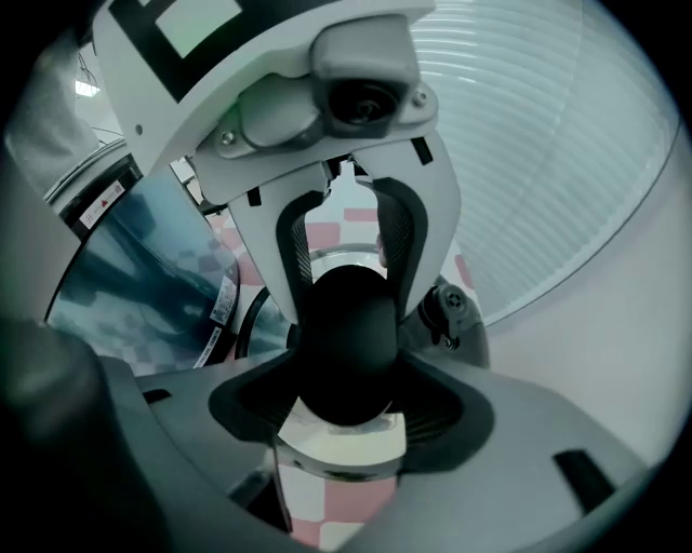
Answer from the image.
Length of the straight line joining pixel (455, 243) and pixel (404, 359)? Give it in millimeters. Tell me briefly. The real-world distance between pixel (455, 243) and pixel (404, 359) is approximately 256 mm.
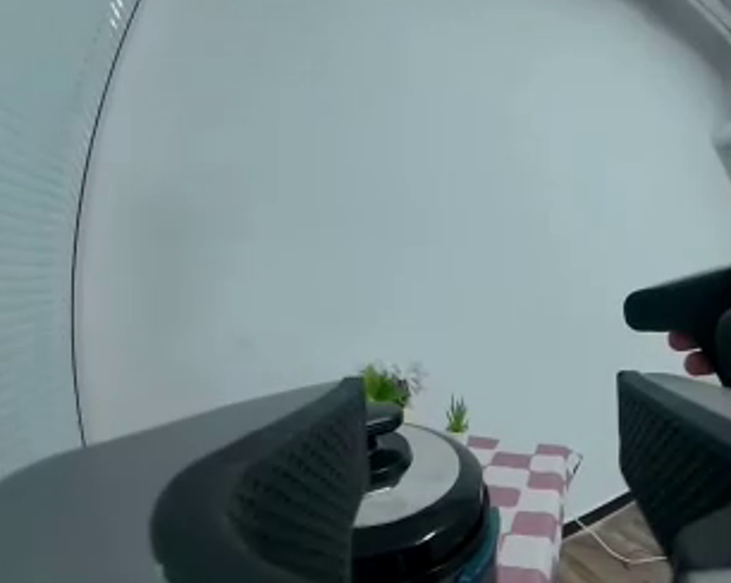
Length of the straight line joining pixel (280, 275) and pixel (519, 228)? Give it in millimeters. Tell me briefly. The real-world distance between pixel (280, 275) and pixel (519, 228) is approximately 779 mm.
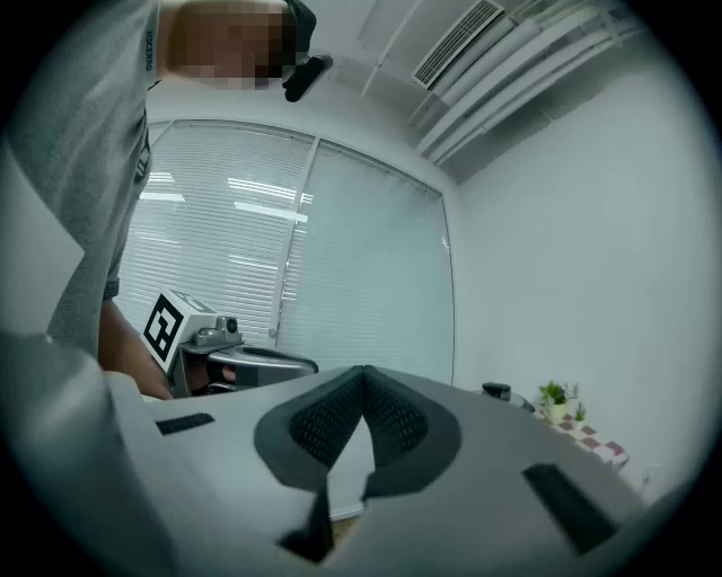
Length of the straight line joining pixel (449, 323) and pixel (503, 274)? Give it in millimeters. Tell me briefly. The real-world distance between pixel (449, 323) and pixel (503, 274) is approximately 560 mm.
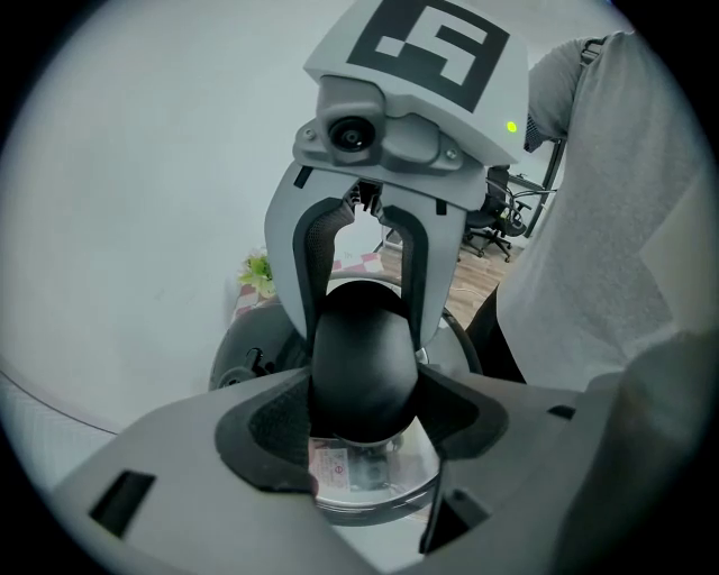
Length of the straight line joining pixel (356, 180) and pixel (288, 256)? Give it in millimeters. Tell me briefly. The real-world distance between pixel (356, 180) and pixel (288, 256) is approximately 53 mm.
